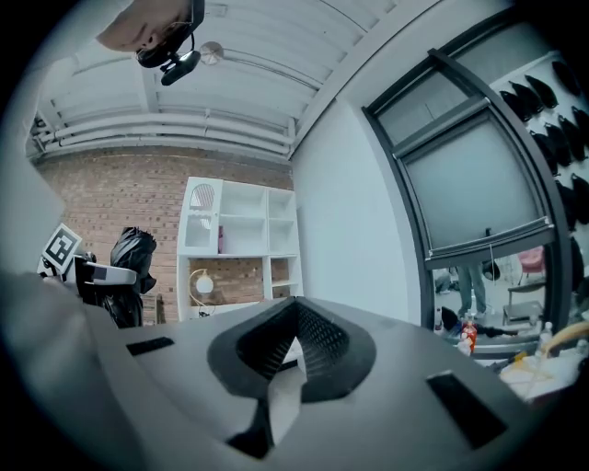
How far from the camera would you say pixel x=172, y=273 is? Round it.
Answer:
Looks like 100cm.
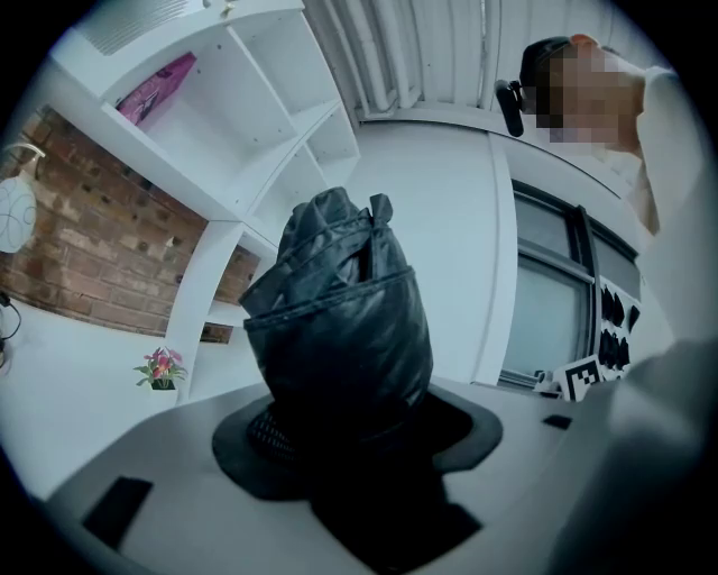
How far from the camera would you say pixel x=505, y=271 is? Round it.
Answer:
Looks like 60cm.
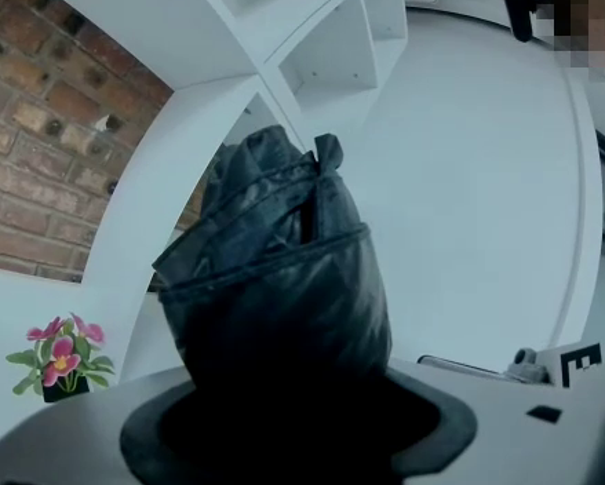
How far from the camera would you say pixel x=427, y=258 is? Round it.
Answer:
Looks like 52cm.
